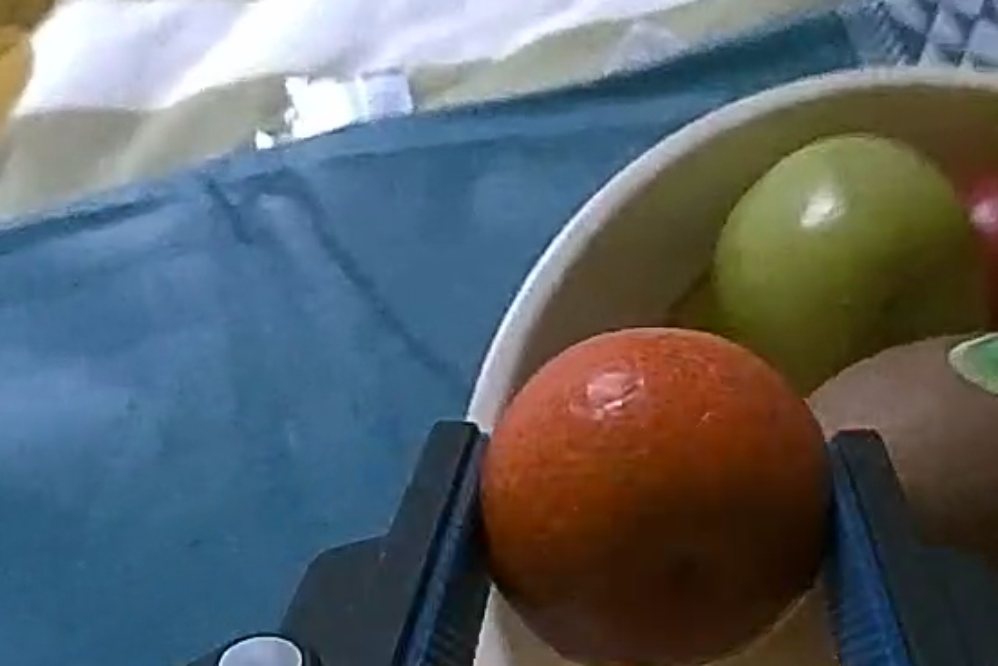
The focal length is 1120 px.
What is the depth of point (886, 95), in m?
0.235
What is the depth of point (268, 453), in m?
0.214
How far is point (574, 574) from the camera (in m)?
0.102
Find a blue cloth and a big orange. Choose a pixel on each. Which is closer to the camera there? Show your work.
Blue cloth: at (8, 475), depth ~ 20.4 cm
Big orange: at (660, 467), depth ~ 10.1 cm
Comparison: 10.1 < 20.4
Closer: big orange
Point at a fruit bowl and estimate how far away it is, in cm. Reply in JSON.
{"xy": [630, 254], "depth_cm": 21.7}
